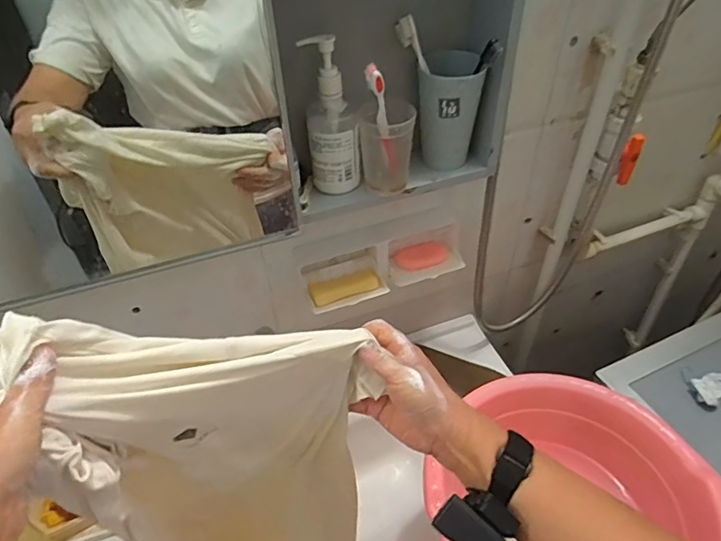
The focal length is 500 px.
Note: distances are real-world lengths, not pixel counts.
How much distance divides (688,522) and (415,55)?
0.637 m

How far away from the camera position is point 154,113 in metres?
0.921

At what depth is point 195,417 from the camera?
41.4cm

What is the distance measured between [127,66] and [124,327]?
1.518ft

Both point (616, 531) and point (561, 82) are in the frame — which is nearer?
point (616, 531)

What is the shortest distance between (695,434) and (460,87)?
58.0cm

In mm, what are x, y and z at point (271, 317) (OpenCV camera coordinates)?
(-142, 75, 799)

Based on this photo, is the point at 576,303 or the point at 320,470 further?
the point at 576,303

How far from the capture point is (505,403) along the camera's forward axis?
29.92 inches

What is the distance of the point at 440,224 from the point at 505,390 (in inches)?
10.83

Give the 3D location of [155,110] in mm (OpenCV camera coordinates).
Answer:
(-375, -293, 916)

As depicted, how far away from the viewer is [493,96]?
59.4 centimetres

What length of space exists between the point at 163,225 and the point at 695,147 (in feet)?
2.953

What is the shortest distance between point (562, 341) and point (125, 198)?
0.960m

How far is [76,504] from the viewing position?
1.257 feet

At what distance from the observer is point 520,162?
0.786m

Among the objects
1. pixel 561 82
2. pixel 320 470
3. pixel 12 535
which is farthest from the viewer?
pixel 561 82

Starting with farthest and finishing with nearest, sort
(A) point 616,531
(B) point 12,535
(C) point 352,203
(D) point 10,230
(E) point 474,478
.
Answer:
(D) point 10,230, (C) point 352,203, (E) point 474,478, (A) point 616,531, (B) point 12,535

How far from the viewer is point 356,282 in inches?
28.92

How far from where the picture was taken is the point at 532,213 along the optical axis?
0.852 m

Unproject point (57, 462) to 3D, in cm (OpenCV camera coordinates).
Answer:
(-20.7, 13.1, 34.3)

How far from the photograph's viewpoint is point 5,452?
29.6cm
